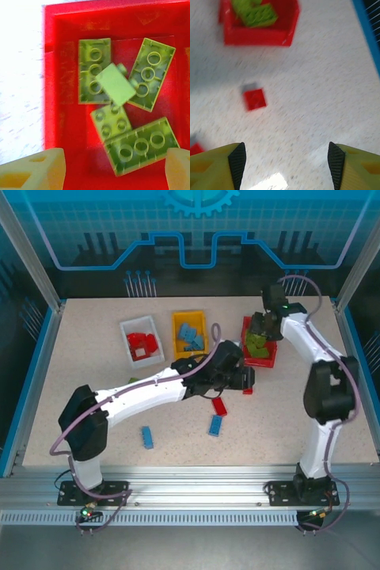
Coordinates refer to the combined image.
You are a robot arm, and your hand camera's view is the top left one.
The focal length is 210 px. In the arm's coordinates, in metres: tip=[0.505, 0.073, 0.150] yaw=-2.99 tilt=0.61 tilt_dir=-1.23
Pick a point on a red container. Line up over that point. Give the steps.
Red container: at (52, 110)
Going straight down, the gripper lands at: (130, 132)
Offset right in the image ≈ -0.052 m
Offset up in the image ≈ 0.021 m
Image right, in the arm's axes = (cos(yaw), sin(yaw)) = (cos(-2.99), sin(-2.99)) = (-0.989, -0.151)
Image up, in the arm's axes = (-sin(yaw), cos(yaw)) = (0.151, -0.989)
Move = offset right * image right + offset up * image up = -0.052 * (-0.989, -0.151) + 0.021 * (0.151, -0.989) = (0.055, -0.013) m
Target = tip + move = (0.505, 0.073) + (0.055, -0.013) = (0.560, 0.060) m
Distance to move = sqrt(0.055^2 + (-0.013)^2) = 0.057 m
Lined up already (within 0.02 m)? 0.057 >= 0.02, so no
